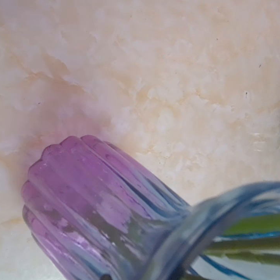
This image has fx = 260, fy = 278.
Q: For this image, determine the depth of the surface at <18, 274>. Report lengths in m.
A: about 0.251 m
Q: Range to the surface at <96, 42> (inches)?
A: about 10.9 in
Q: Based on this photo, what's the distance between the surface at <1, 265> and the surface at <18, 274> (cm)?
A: about 1.9 cm
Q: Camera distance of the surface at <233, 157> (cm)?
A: about 37.2 cm
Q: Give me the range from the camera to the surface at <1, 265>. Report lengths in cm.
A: about 24.4 cm
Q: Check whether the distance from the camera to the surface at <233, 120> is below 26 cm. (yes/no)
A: no
